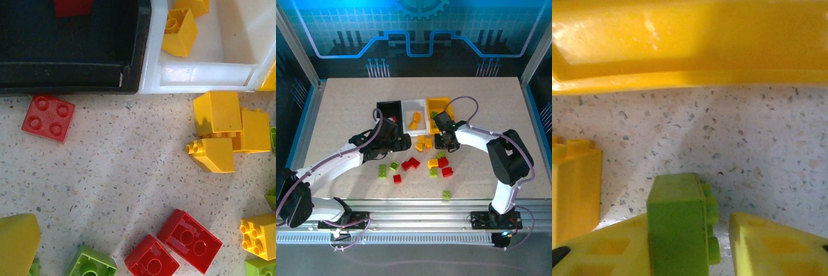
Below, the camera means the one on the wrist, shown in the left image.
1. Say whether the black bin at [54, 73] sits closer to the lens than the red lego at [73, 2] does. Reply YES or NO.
YES
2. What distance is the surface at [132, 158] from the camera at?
It's 21.9 centimetres away.
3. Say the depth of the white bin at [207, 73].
20.2 centimetres or so.
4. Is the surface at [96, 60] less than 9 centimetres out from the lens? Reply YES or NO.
NO
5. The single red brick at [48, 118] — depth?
Somewhere near 18.8 centimetres.
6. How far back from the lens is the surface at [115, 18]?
20.9 centimetres.
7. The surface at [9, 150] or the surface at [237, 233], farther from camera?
The more distant is the surface at [237, 233].
